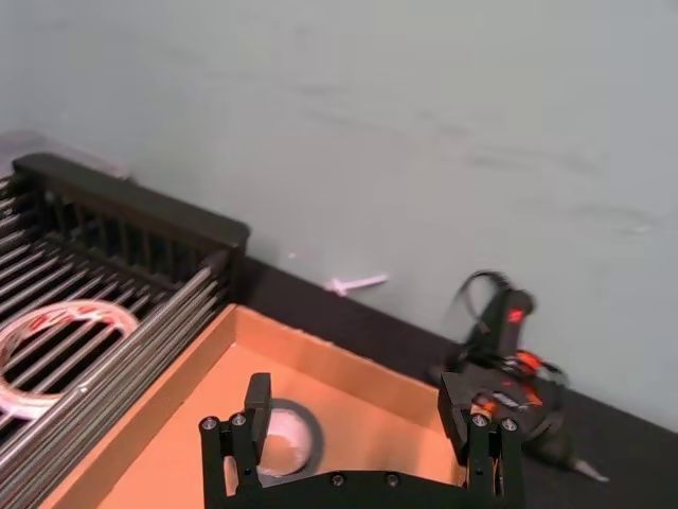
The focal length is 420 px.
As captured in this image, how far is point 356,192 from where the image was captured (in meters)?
0.36

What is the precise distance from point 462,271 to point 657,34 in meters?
0.20

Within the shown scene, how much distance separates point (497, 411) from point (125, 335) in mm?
277

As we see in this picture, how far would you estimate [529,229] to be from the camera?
1.055 feet

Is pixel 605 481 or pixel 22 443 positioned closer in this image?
pixel 22 443

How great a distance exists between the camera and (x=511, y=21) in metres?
0.26

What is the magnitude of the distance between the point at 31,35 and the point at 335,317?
423 mm

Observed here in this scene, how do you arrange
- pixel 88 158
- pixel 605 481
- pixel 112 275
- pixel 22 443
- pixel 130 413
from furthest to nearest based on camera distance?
pixel 88 158
pixel 112 275
pixel 605 481
pixel 130 413
pixel 22 443

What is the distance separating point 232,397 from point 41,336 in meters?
0.14

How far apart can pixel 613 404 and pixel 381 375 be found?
0.753 feet

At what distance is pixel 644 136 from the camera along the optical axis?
263 mm

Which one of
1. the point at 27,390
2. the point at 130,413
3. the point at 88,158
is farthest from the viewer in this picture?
the point at 88,158

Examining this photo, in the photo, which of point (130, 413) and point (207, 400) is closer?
point (130, 413)

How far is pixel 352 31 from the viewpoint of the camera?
30.0 centimetres

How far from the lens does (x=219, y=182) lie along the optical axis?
42.0 cm

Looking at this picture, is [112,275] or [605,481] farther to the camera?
[112,275]

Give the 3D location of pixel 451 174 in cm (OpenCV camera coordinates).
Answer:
(8.5, -6.7, 32.4)

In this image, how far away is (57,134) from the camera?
1.584 feet

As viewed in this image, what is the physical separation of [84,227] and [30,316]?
0.305 ft

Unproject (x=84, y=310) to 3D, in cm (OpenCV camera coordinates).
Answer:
(-19.5, 3.7, 31.3)

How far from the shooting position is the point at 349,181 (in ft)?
1.19

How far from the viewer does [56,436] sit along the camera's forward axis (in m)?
0.20

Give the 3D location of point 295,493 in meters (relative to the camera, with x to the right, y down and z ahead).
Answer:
(-0.013, 0.067, 0.119)
